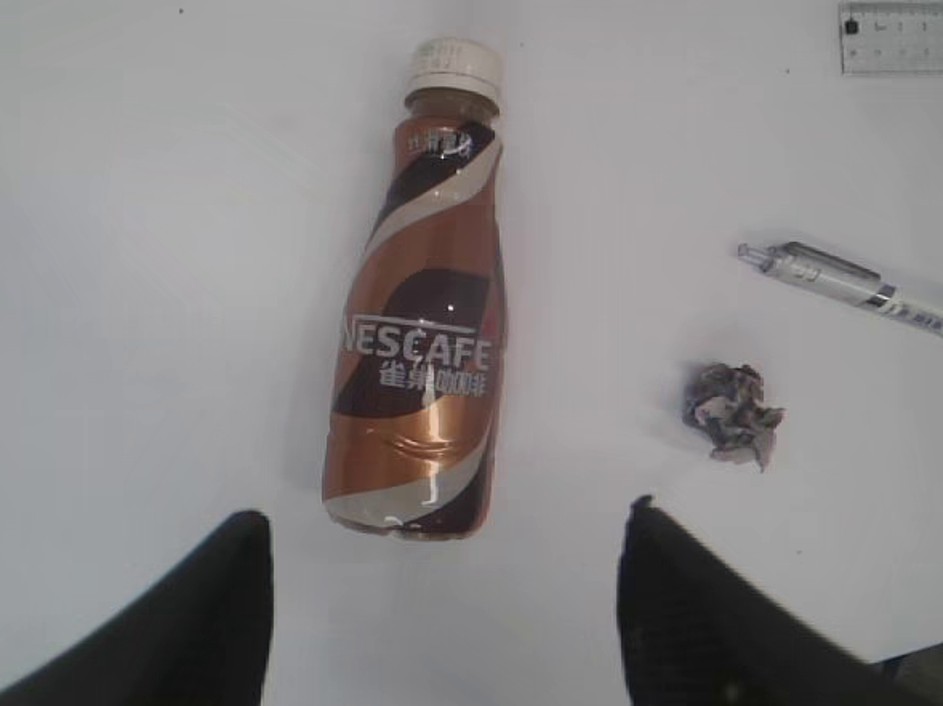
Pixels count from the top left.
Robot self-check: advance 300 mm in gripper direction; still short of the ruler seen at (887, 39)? No.
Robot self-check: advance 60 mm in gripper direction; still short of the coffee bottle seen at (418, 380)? Yes.
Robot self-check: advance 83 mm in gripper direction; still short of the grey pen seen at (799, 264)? Yes.
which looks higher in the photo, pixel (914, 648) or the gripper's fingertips The gripper's fingertips are higher in the photo.
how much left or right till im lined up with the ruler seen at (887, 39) Approximately 18.0 cm to the right.
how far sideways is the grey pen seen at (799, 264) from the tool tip Estimate: 14.0 cm to the right.
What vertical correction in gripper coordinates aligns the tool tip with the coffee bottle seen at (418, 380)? Go 2.2 cm down.
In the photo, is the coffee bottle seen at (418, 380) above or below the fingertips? In the photo, the coffee bottle seen at (418, 380) is above the fingertips.
